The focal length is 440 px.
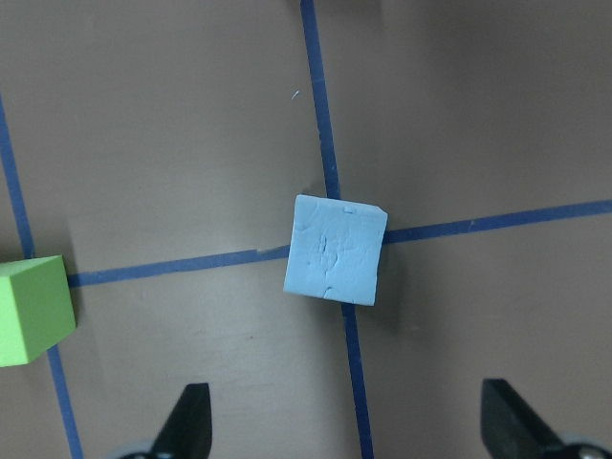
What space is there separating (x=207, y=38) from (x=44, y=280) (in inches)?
8.34

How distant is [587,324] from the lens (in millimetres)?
347

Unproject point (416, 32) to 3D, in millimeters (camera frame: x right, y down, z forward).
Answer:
(78, -143, 319)

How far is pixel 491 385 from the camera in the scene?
5.10 inches

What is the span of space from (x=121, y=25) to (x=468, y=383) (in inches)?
15.01

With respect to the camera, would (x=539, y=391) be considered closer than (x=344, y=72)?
No

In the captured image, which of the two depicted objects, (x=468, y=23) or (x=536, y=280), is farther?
(x=536, y=280)

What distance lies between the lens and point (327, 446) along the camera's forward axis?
366 millimetres

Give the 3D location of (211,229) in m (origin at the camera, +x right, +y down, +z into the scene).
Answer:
(-0.075, -0.001, 0.343)

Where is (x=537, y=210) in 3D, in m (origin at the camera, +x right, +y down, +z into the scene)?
(0.173, -0.015, 0.335)

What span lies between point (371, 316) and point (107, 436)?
0.792 feet

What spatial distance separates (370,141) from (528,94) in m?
0.119

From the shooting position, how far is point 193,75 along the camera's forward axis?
326 mm

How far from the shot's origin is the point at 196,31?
322mm

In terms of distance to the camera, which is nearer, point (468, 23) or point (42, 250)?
point (468, 23)

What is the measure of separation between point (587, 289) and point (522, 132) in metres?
0.133

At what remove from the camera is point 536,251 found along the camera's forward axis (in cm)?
34.0

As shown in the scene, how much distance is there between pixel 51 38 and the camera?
0.325 meters

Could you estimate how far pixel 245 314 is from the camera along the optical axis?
35.2 centimetres

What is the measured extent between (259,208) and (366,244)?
9.9cm

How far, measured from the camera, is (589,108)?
0.324m
